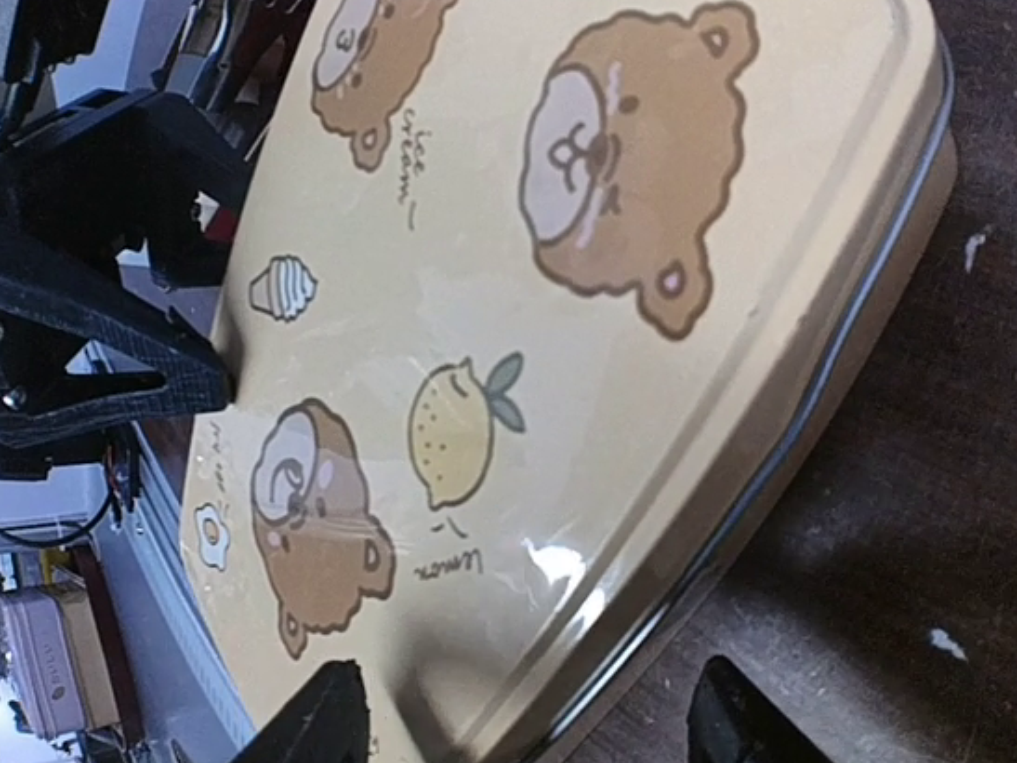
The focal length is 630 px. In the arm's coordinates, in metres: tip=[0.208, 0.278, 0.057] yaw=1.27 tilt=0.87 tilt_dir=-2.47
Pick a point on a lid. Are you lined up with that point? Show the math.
Lid: at (582, 149)
Spot straight below the gripper: (525, 693)
Offset right in the picture: about 0.021 m
Offset up in the picture: about 0.079 m
Picture right, in the arm's axes = (cos(yaw), sin(yaw)) = (cos(1.27), sin(1.27)) = (0.296, 0.955)
Picture up, in the arm's axes = (-sin(yaw), cos(yaw)) = (-0.955, 0.296)
Move = offset right * picture right + offset up * picture up = 0.021 * (0.296, 0.955) + 0.079 * (-0.955, 0.296) = (-0.069, 0.043) m
Goal = tip + move = (0.208, 0.278) + (-0.069, 0.043) = (0.139, 0.321) m
Distance to move = sqrt((-0.069)^2 + 0.043^2) = 0.081 m
Lined up (within 0.02 m)? 0.081 >= 0.02, so no
